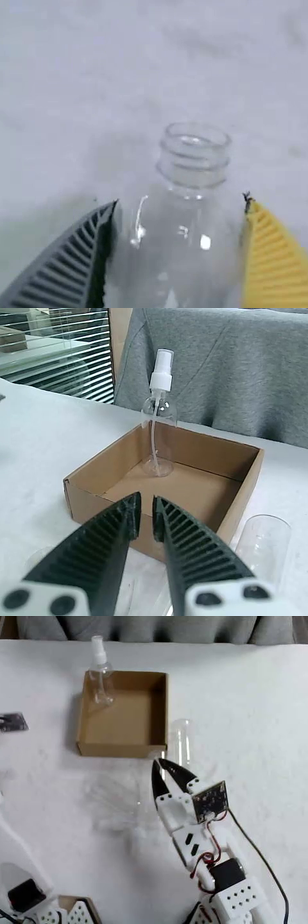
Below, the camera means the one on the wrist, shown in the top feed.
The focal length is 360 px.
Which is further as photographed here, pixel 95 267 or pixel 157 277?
pixel 157 277

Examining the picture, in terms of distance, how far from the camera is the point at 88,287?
0.091 meters

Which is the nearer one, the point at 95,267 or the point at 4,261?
the point at 95,267

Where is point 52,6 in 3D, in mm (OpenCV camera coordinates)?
(-31, -45, 112)

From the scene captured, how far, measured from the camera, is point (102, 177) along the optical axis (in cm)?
13.4

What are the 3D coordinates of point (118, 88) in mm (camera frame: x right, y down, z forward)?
(-12, -22, 122)

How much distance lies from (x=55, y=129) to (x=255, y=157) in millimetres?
74

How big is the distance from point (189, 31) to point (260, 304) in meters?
0.084

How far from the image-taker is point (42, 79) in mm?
120

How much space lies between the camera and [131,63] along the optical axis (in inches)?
4.71

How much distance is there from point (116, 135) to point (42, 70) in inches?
1.28

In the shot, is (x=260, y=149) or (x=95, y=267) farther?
(x=260, y=149)

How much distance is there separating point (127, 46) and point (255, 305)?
8.5 cm

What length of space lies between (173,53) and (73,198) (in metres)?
0.065

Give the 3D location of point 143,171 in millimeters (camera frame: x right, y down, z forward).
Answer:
(-4, 7, 133)

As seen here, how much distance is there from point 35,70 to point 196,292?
0.098 m

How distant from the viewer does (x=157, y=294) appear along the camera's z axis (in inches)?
5.35

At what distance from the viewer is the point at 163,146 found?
0.131 m

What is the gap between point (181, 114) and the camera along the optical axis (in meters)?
0.127

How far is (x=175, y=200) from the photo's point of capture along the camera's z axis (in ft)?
0.433

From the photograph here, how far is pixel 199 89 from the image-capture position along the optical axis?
0.409 feet
